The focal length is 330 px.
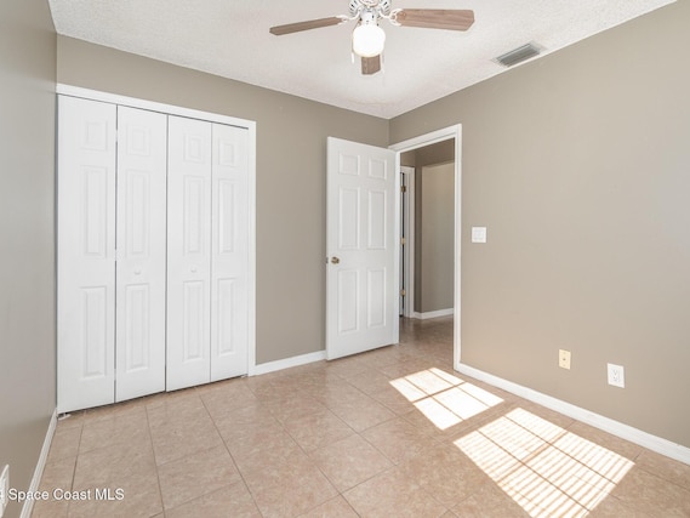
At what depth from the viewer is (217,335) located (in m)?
2.82

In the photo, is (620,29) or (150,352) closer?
(620,29)

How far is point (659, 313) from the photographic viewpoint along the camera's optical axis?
1.92 m

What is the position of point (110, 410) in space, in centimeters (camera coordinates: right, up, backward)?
(-165, -107, -236)

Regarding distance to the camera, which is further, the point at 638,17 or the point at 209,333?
the point at 209,333

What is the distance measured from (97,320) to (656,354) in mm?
3568

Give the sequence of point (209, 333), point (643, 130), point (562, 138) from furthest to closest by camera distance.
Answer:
point (209, 333)
point (562, 138)
point (643, 130)

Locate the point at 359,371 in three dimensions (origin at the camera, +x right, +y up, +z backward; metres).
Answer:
(0.13, -1.03, -3.05)

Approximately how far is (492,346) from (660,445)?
111 cm

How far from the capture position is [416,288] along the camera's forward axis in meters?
5.17

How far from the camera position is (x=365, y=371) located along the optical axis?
3.05 metres

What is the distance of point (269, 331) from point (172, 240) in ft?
3.73

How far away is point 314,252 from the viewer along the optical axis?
10.9 feet

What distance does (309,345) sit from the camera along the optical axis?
130 inches

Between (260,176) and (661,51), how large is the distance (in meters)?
2.82

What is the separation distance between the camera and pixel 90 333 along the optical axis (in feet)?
7.63

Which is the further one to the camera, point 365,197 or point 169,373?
point 365,197

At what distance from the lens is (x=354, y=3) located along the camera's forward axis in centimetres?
162

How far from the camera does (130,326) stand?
2.47 m

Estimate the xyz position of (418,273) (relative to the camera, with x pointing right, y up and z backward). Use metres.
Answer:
(1.14, -0.22, -5.13)

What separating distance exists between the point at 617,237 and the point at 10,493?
320 centimetres

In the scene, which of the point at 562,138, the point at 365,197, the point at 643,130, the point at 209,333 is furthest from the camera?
the point at 365,197

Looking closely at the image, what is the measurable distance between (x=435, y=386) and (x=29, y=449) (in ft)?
8.21
